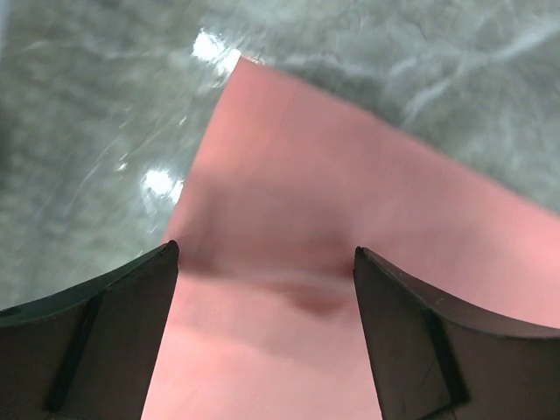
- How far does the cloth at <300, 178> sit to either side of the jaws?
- 0.6in right.
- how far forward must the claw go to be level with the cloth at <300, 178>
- Approximately 1.2in.
